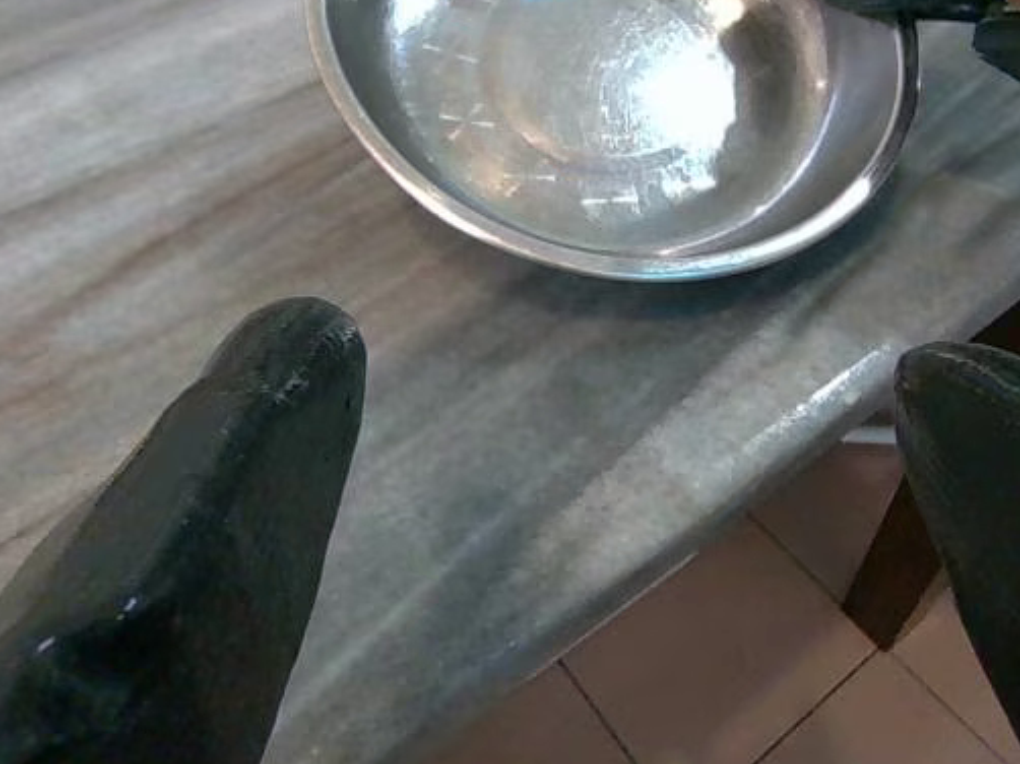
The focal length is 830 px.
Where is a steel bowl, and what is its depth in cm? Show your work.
Location: (561, 41)
Edges: (315, 51), (915, 51)
Apparent size = 915 - 315 = 600 px
Actual size: about 15.7 cm
Depth = focal length * actual size / apparent size = 830 * 15.7 / 600 = 21.7 cm
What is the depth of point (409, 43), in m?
0.23
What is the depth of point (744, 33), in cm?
25.1
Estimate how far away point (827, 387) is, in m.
0.17
